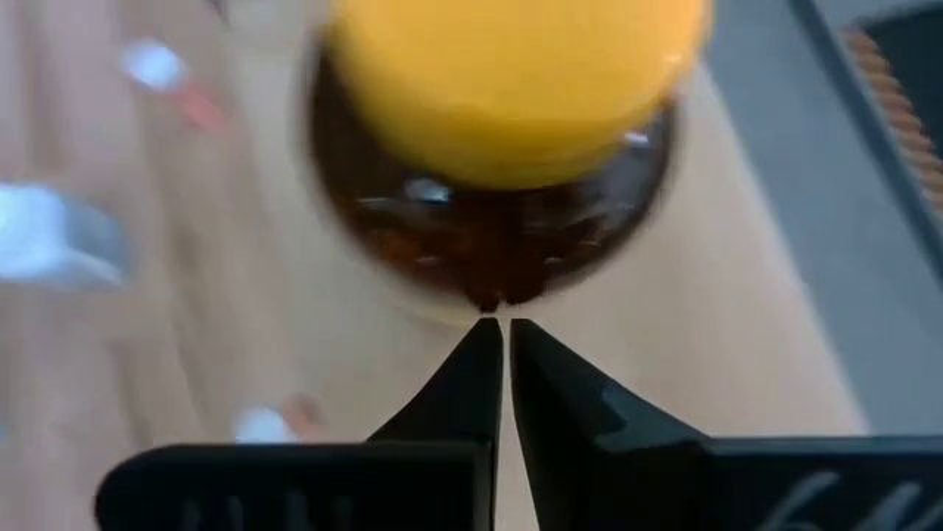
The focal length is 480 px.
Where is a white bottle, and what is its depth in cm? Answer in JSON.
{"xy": [64, 242], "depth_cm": 26.9}
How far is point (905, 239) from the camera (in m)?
1.358
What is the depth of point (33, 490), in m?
0.295
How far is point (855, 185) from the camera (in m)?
1.382
